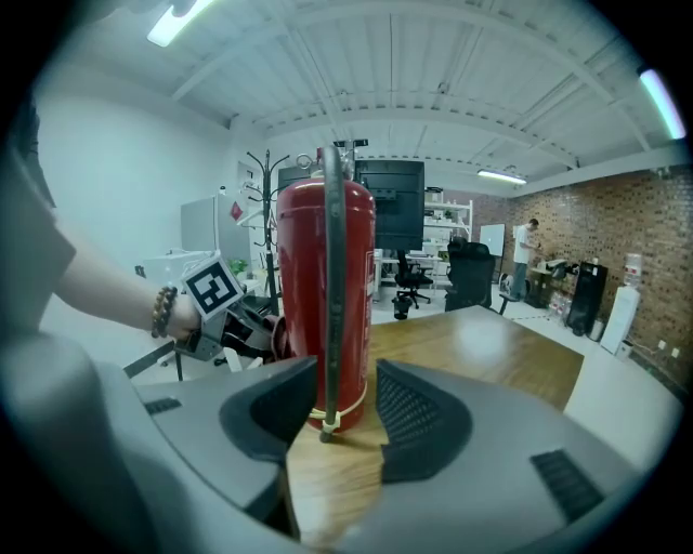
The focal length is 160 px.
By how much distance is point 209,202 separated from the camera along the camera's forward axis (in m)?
1.146

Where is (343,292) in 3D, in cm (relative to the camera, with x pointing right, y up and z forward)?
(-0.1, -1.4, 12.3)

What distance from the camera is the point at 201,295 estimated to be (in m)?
0.170

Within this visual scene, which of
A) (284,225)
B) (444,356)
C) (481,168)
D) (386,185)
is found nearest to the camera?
(284,225)

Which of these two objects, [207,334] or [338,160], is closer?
[338,160]

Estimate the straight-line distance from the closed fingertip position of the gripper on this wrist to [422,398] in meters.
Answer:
0.063

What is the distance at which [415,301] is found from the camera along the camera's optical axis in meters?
2.468

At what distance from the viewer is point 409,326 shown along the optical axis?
23.61 inches

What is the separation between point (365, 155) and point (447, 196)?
224.4 centimetres

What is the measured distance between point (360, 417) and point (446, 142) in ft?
12.139

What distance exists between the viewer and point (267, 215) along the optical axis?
3.497 feet

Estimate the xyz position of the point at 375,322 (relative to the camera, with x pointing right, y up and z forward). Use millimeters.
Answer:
(380, -632, 2038)

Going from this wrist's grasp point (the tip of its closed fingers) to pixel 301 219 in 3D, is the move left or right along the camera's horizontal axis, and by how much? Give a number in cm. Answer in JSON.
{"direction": "left", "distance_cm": 3.6}

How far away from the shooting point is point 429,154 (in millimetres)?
2708

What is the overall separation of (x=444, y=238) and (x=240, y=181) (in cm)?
399.4

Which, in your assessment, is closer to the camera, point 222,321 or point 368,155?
point 222,321

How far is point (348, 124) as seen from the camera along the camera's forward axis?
6.069 feet

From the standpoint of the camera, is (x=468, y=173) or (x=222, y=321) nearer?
(x=222, y=321)

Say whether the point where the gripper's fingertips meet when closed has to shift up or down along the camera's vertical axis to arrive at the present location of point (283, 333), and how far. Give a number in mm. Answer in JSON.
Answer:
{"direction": "down", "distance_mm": 51}

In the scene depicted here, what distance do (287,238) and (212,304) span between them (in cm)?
13.7

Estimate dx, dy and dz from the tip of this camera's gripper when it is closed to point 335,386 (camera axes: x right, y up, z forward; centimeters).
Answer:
(-0.4, -6.5, 4.4)

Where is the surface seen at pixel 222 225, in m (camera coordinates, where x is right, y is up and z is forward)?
(-1.117, 0.440, 1.250)

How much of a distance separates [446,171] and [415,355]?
425.4 centimetres

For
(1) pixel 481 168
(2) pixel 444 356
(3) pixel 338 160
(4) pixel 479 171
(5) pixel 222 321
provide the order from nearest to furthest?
(3) pixel 338 160 < (5) pixel 222 321 < (2) pixel 444 356 < (4) pixel 479 171 < (1) pixel 481 168

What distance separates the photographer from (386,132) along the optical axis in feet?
7.180

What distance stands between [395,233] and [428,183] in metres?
3.328

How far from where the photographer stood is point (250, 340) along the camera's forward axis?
8.68 inches
